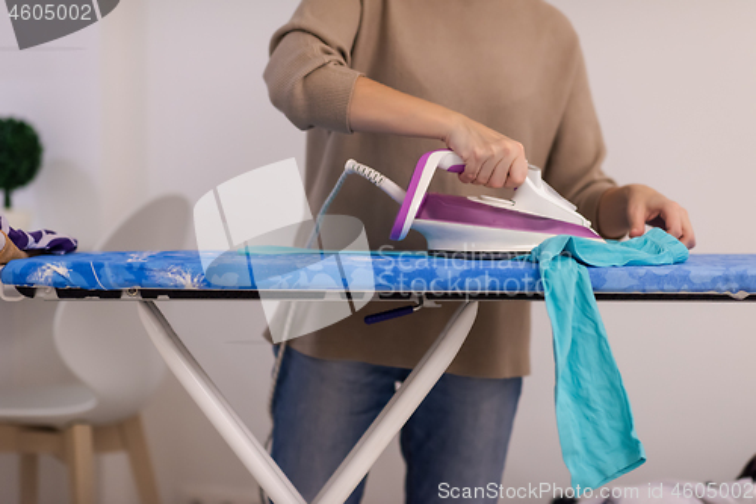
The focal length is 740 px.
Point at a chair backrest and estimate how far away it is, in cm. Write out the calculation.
Location: (118, 323)
Edge pixels: (91, 420), (158, 199)
Size in the image = √((158 − 91)² + (420 − 199)²) = 231 px
Real size ≈ 49.3 cm
Depth = focal length × real size / size in the image = 740 × 49.3 / 231 = 157.9 cm
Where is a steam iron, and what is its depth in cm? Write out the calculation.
Location: (474, 214)
Edge pixels: (334, 189), (601, 238)
Size in the image = √((601 − 334)² + (238 − 189)²) = 271 px
Real size ≈ 35.2 cm
Depth = focal length × real size / size in the image = 740 × 35.2 / 271 = 96.1 cm
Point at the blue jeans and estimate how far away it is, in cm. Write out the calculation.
Location: (427, 436)
Edge pixels: (275, 412), (508, 439)
Size in the image = √((508 − 275)² + (439 − 412)²) = 235 px
Real size ≈ 37.8 cm
Depth = focal length × real size / size in the image = 740 × 37.8 / 235 = 119.0 cm
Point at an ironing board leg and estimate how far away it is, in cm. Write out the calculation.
Location: (399, 407)
Edge pixels: (327, 503), (477, 301)
Size in the image = √((477 − 327)² + (503 − 301)²) = 252 px
Real size ≈ 30.8 cm
Depth = focal length × real size / size in the image = 740 × 30.8 / 252 = 90.4 cm
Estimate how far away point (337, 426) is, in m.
1.163
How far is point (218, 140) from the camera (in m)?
2.038
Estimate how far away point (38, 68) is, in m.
1.983
